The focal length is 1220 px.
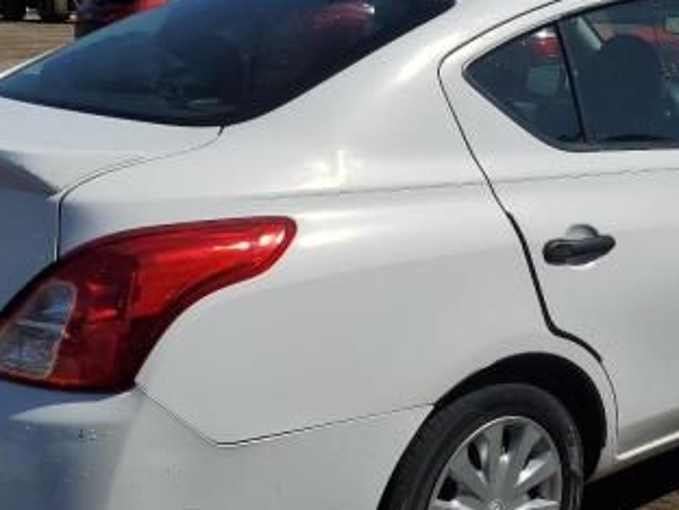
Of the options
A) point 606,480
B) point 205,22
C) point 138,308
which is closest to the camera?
point 138,308

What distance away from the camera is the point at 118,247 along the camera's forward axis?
227cm

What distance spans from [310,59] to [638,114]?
3.07 ft

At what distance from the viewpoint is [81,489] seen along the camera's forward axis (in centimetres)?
223

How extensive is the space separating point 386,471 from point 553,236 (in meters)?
0.68

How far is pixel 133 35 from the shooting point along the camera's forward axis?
346 cm

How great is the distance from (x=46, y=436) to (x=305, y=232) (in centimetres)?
63

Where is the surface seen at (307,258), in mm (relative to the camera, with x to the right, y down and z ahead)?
(-61, 7, 2406)

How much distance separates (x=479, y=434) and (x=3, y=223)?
1.13 metres

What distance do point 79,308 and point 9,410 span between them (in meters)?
0.23

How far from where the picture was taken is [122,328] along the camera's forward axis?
2.24 m

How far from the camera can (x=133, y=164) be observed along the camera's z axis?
2.41 m

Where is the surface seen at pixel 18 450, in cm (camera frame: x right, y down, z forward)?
(-58, 35, 224)

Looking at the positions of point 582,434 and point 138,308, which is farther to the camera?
point 582,434

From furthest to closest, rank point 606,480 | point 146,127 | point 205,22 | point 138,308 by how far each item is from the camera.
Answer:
point 606,480 > point 205,22 > point 146,127 > point 138,308

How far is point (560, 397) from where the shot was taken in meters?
2.99

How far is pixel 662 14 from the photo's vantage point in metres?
3.33

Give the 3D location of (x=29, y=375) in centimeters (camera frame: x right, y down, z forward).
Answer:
(-57, 22, 228)

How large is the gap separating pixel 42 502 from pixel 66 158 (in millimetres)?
654

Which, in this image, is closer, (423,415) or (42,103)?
(423,415)

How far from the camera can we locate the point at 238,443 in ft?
7.67

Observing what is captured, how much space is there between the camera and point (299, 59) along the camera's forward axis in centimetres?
285
